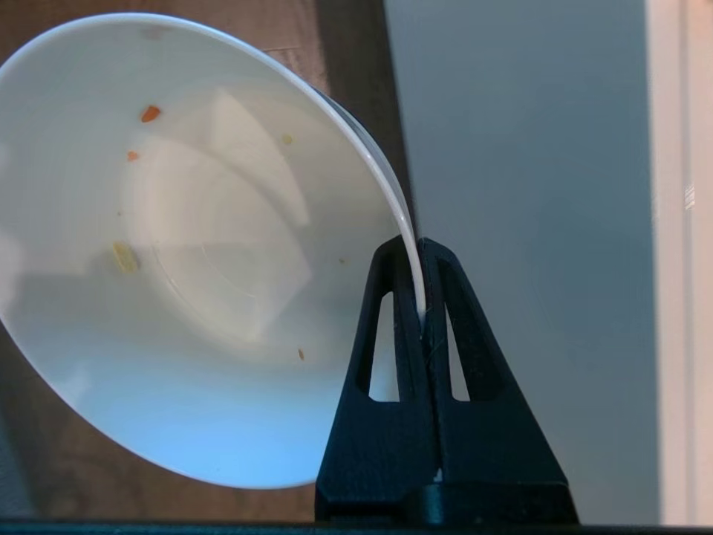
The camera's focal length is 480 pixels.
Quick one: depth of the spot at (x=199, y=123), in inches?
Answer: 5.7 in.
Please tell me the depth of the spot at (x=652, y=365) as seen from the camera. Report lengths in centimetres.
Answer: 23.5 cm.
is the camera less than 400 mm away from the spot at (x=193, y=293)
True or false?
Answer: True.
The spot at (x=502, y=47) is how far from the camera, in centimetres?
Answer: 28.5 cm.
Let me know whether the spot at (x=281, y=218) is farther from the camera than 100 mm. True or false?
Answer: True.
